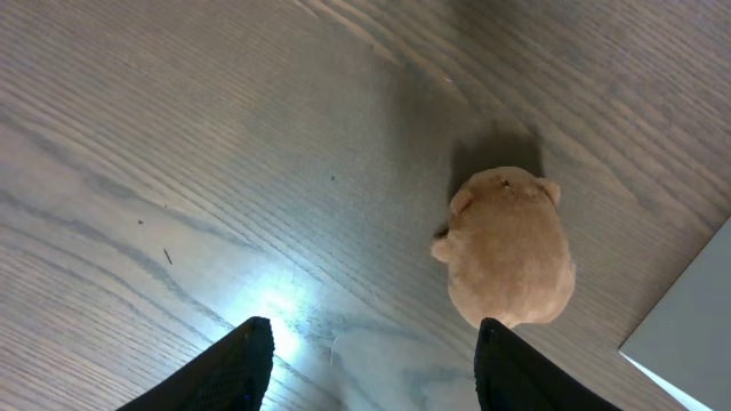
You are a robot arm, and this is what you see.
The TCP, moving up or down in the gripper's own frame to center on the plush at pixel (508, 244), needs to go 44 millimeters down.
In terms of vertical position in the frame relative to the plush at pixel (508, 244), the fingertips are further down.
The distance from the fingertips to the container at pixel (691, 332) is 294 millimeters.
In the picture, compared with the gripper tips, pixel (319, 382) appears lower.
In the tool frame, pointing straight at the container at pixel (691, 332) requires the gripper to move down.
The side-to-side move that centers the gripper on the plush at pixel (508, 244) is 83 millimeters right.
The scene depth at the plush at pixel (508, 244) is 218 millimeters.
